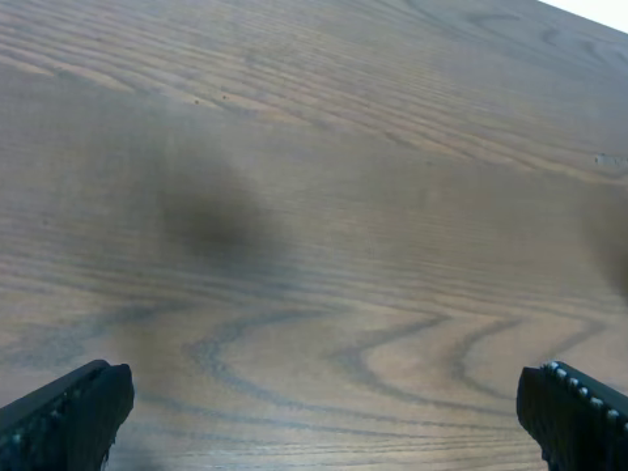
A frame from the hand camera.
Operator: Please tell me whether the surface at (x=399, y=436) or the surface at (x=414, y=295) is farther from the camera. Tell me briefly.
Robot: The surface at (x=414, y=295) is more distant.
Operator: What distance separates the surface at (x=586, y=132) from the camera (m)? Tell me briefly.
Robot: Roughly 0.555 m from the viewpoint.
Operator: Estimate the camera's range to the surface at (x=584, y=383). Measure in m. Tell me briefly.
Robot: About 0.079 m.
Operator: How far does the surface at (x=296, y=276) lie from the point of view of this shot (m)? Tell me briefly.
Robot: The surface at (x=296, y=276) sits about 0.342 m away.
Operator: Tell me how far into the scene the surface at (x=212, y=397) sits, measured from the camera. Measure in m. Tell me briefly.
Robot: Close to 0.288 m.
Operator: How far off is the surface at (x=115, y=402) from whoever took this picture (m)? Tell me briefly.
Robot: Roughly 0.093 m from the viewpoint.
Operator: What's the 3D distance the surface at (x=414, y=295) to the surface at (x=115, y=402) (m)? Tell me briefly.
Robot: Best guess: 0.307 m.
